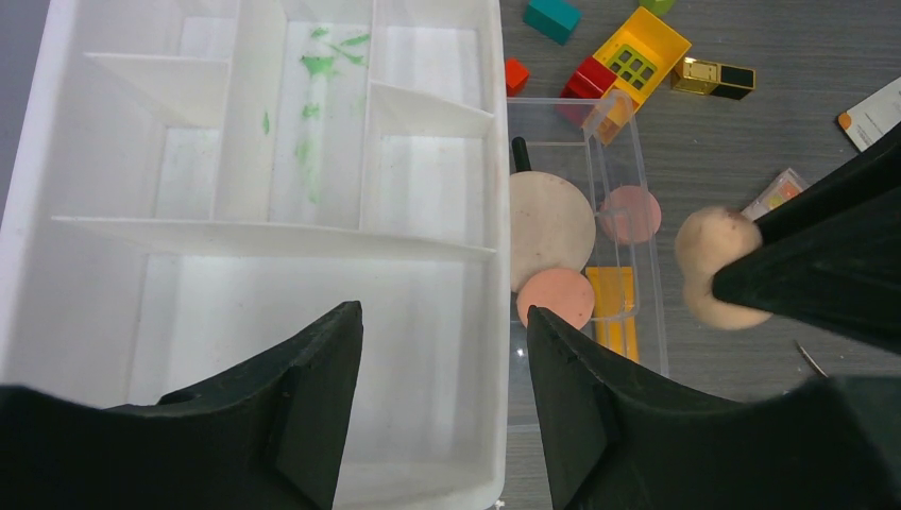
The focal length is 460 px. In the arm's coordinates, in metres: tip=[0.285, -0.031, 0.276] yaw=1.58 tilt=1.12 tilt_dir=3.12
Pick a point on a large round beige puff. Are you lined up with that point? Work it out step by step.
Large round beige puff: pixel (717, 238)
Going straight down, the gripper lands at: (436, 329)
Gap right in the picture ≈ 0.111 m
Gap up in the picture ≈ 0.034 m
Picture right, in the arm's axes = (cos(yaw), sin(yaw)) = (cos(1.58), sin(1.58)) = (-0.009, 1.000)
Picture up, in the arm's axes = (-sin(yaw), cos(yaw)) = (-1.000, -0.009)
Move = gap right × picture right + gap up × picture up = 0.111 × (-0.009, 1.000) + 0.034 × (-1.000, -0.009) = (-0.035, 0.111) m
Goal = tip + move = (0.285, -0.031) + (-0.035, 0.111) = (0.250, 0.080) m
Distance to move = √((-0.035)² + 0.111²) = 0.116 m
Lined up (within 0.02 m)? 0.116 ≥ 0.02, so no
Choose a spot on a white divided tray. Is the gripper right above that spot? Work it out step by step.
White divided tray: pixel (260, 175)
Going straight down, the gripper lands at: (436, 329)
Gap right in the picture ≈ -0.077 m
Gap up in the picture ≈ 0.065 m
Picture right, in the arm's axes = (cos(yaw), sin(yaw)) = (cos(1.58), sin(1.58)) = (-0.009, 1.000)
Picture up, in the arm's axes = (-sin(yaw), cos(yaw)) = (-1.000, -0.009)
Move = gap right × picture right + gap up × picture up = -0.077 × (-0.009, 1.000) + 0.065 × (-1.000, -0.009) = (-0.064, -0.078) m
Goal = tip + move = (0.285, -0.031) + (-0.064, -0.078) = (0.221, -0.109) m
Distance to move = √((-0.064)² + (-0.078)²) = 0.101 m
Lined up (within 0.02 m)? 0.101 ≥ 0.02, so no
